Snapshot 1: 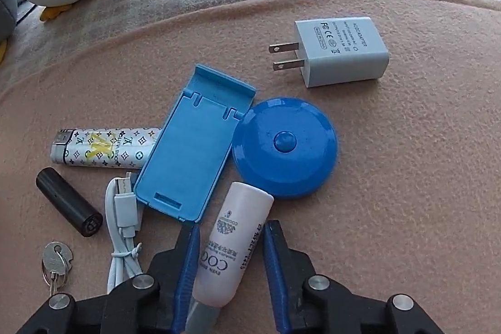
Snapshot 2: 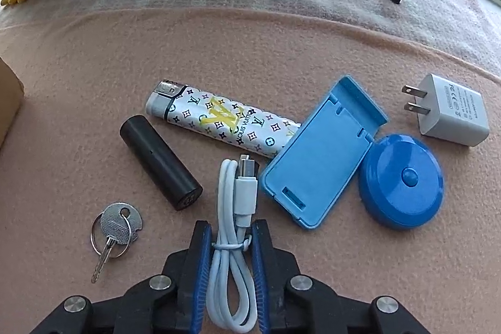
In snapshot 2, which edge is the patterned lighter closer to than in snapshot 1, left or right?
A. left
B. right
B
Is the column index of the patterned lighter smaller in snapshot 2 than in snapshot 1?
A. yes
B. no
B
